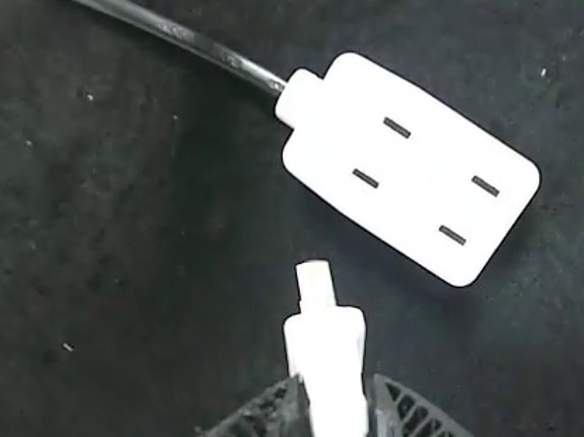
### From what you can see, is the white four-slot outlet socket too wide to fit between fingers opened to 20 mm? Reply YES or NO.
YES

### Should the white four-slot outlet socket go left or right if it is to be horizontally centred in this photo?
left

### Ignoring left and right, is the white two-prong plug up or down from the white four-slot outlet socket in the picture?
down

